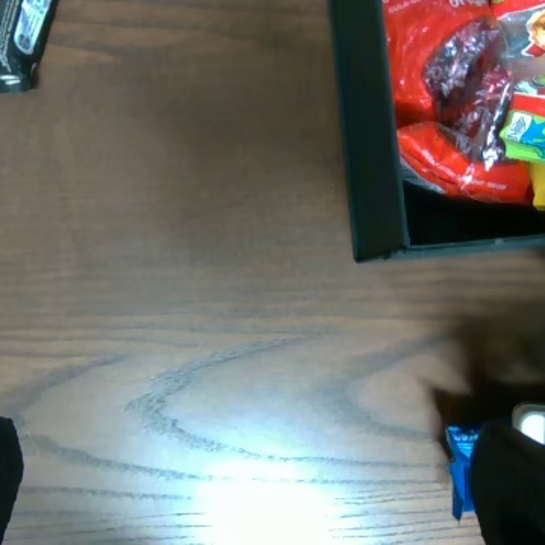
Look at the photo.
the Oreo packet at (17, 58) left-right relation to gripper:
Left
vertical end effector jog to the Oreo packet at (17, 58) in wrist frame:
0.060m up
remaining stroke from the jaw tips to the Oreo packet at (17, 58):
0.238m
